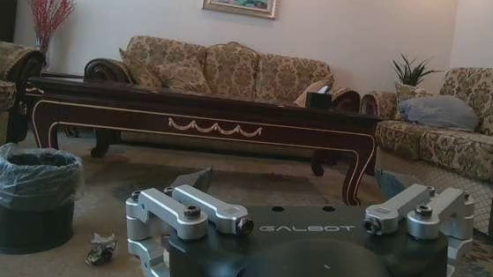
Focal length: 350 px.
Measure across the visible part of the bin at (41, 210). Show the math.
True span ≈ 33.1 cm
Edge pixels: (41, 148), (41, 250)
Apparent span = 250 - 148 = 102 px
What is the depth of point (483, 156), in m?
1.492
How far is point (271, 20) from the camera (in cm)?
362.2
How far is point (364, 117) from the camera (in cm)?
166.5
